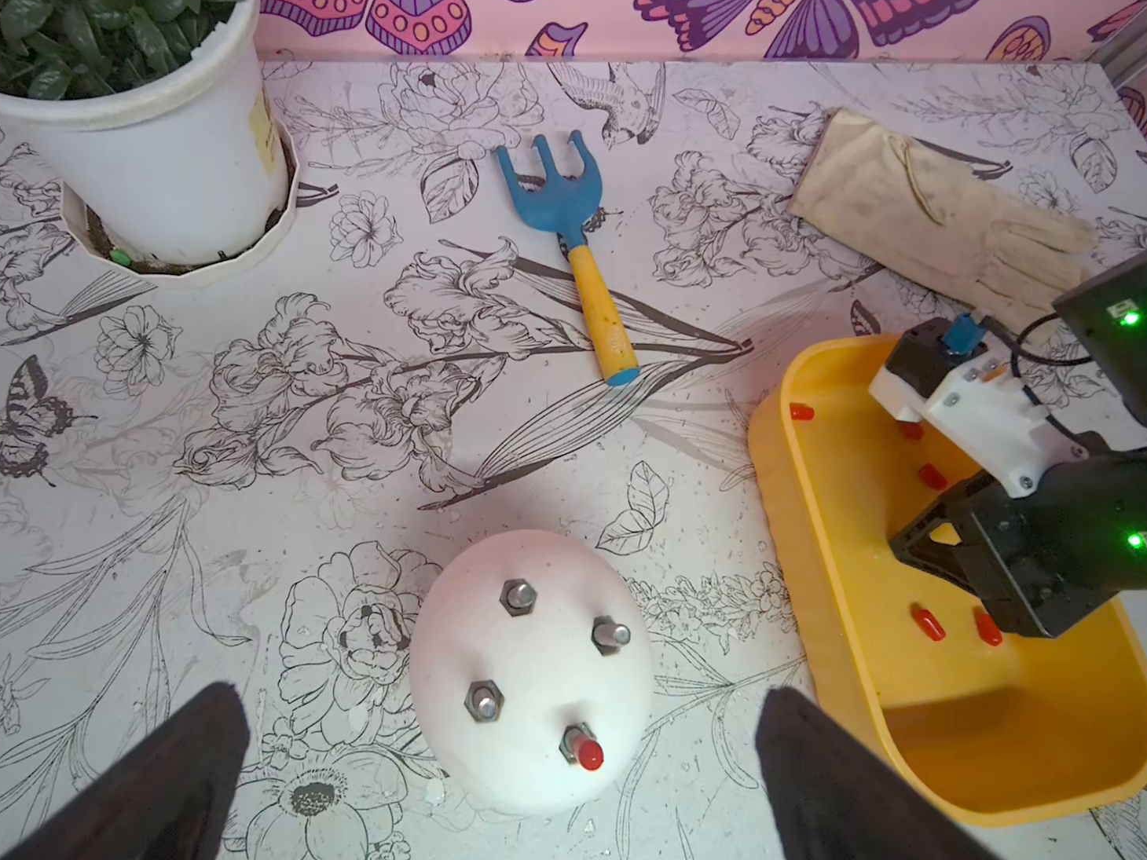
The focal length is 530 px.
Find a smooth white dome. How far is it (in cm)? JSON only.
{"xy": [534, 778], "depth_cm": 20.8}
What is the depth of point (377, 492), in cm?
34.4
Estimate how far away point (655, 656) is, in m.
0.325
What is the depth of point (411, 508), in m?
0.342
